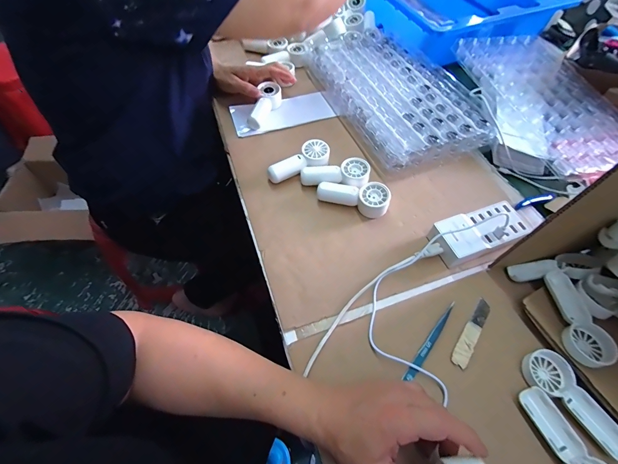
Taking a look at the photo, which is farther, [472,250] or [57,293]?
[57,293]

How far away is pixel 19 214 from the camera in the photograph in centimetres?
102.6

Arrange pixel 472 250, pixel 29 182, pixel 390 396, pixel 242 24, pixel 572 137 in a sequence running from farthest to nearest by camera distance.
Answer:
pixel 29 182
pixel 572 137
pixel 242 24
pixel 472 250
pixel 390 396

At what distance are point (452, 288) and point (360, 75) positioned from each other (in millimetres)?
449

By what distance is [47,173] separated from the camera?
45.91 inches

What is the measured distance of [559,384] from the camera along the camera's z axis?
1.144 feet

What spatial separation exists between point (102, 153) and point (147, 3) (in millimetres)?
271

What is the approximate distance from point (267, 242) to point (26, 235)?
1034 mm

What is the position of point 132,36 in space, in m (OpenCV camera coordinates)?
(-0.256, -0.283, 0.443)

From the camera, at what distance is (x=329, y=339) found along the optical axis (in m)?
0.375

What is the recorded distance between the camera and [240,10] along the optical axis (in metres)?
0.460

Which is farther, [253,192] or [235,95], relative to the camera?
[235,95]

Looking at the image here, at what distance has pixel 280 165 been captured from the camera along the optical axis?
50.2cm

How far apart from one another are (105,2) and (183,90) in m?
0.144

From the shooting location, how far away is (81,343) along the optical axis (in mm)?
252

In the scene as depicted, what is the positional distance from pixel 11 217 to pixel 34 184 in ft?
0.652

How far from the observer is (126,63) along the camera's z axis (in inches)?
18.38

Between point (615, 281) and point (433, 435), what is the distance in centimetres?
33.5

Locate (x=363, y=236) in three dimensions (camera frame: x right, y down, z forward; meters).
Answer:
(0.083, 0.007, 0.462)

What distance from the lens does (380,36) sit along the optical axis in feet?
2.346

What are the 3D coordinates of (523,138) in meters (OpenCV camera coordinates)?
(0.374, -0.163, 0.535)

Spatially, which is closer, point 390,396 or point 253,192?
point 390,396

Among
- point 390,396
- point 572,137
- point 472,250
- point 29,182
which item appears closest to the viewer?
point 390,396
